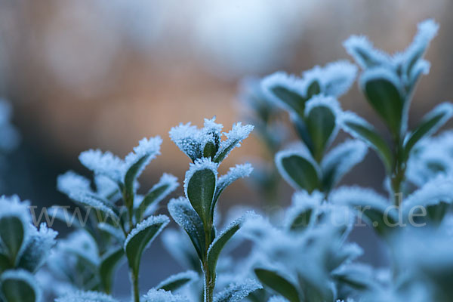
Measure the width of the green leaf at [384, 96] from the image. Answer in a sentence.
The breadth of the green leaf at [384, 96] is about 9 millimeters.
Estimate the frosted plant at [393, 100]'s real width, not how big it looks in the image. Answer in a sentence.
The true width of the frosted plant at [393, 100] is 30 millimeters.
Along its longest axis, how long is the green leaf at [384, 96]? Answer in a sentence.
End to end, the green leaf at [384, 96] spans about 19 millimeters.
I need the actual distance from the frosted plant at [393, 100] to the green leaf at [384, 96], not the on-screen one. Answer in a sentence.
The green leaf at [384, 96] lies at a distance from the frosted plant at [393, 100] of about 3 millimeters.
